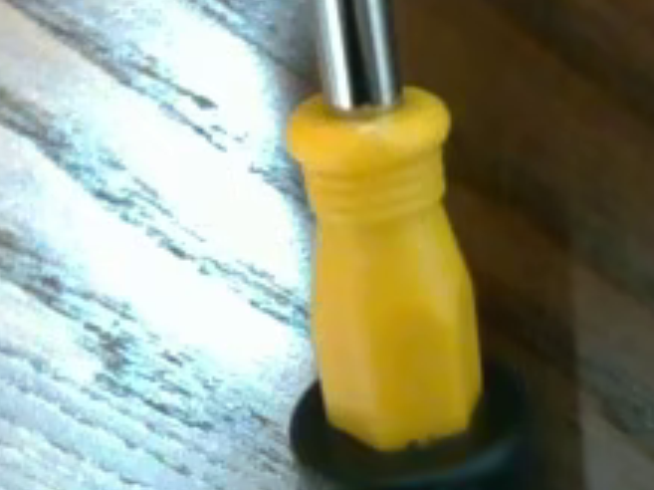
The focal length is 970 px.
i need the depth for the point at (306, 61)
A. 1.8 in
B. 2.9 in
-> B
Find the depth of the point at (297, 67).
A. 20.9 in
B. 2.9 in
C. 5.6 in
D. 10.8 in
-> B
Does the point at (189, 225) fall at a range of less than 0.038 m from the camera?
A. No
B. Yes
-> A
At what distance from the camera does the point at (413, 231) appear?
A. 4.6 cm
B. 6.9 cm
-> B
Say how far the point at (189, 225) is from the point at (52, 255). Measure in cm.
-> 1.3 cm.
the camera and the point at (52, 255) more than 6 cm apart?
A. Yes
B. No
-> A
